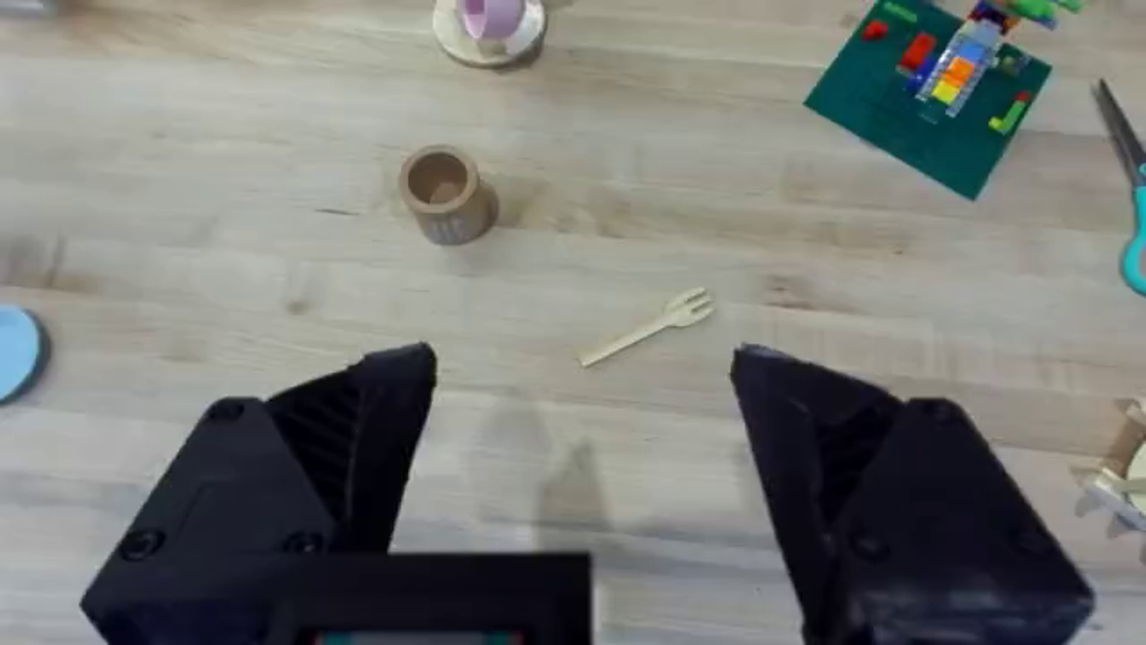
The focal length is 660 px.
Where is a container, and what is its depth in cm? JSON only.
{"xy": [441, 190], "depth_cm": 51.1}
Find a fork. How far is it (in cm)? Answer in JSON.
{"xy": [649, 330], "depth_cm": 49.5}
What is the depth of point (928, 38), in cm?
55.7
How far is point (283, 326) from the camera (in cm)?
50.4
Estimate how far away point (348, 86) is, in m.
0.57
